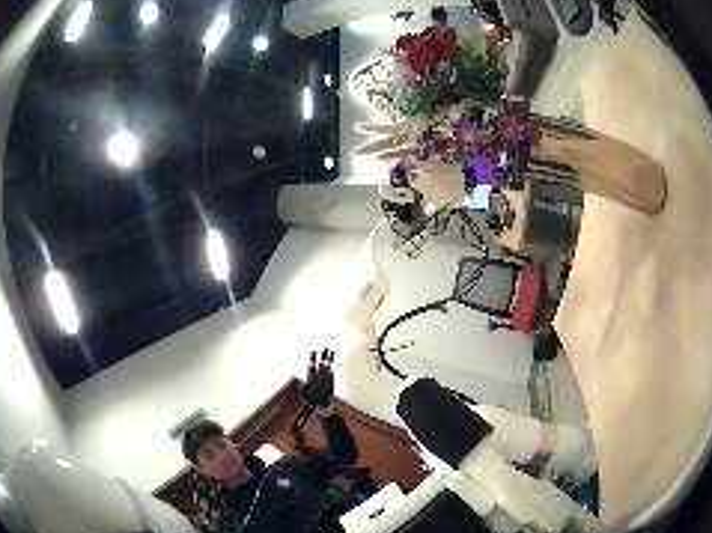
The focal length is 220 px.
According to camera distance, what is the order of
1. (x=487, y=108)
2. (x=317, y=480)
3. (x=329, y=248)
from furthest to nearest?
(x=329, y=248) > (x=317, y=480) > (x=487, y=108)

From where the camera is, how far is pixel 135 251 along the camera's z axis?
1.87 metres

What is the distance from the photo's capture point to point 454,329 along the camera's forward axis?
224.7cm

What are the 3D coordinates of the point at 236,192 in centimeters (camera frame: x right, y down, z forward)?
(-173.1, -112.4, 301.1)

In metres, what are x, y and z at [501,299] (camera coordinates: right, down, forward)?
(1.175, 0.246, 1.650)

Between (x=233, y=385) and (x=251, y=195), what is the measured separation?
8.994ft

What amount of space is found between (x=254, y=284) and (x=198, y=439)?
11.141 ft

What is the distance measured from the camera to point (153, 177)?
6.164 ft

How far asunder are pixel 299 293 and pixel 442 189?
117.89 inches

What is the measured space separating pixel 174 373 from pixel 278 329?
1.42 m

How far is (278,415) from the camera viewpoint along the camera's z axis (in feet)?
5.92

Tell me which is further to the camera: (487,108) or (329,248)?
(329,248)

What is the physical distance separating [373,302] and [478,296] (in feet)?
4.97

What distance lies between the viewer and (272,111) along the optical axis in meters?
3.14

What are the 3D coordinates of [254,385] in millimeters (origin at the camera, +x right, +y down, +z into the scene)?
(-999, 1191, 1960)

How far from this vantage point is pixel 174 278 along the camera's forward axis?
2.39m

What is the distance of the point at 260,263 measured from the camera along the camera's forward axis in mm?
3745

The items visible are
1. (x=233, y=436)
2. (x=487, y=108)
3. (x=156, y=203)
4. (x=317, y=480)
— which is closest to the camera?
(x=487, y=108)

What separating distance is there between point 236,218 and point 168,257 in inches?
46.30

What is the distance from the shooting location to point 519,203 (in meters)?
1.18

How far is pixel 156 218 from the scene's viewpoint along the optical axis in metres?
2.04

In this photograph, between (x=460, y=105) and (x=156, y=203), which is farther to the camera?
(x=156, y=203)

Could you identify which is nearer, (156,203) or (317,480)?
(317,480)
